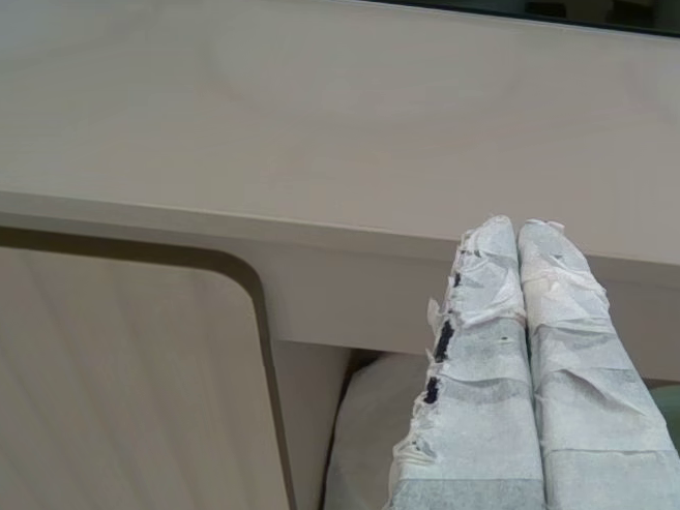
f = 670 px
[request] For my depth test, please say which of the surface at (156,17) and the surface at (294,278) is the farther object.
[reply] the surface at (156,17)
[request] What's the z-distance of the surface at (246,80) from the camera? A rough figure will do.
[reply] 44 cm
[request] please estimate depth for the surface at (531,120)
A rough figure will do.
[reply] 41 cm
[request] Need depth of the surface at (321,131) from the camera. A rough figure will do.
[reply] 39 cm
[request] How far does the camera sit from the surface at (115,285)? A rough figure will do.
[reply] 38 cm
